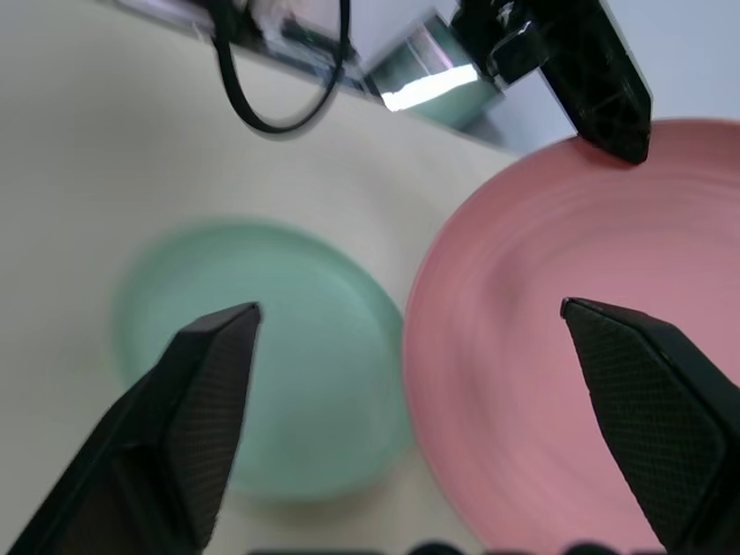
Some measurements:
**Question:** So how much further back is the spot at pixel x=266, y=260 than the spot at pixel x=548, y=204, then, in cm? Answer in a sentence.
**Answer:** The spot at pixel x=266, y=260 is farther from the camera than the spot at pixel x=548, y=204 by 11.4 cm.

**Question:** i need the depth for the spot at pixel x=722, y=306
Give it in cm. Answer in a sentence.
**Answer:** From the lens, the spot at pixel x=722, y=306 is about 18.7 cm away.

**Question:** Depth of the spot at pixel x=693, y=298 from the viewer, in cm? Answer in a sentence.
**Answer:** The photo places the spot at pixel x=693, y=298 at a depth of 19.1 cm.

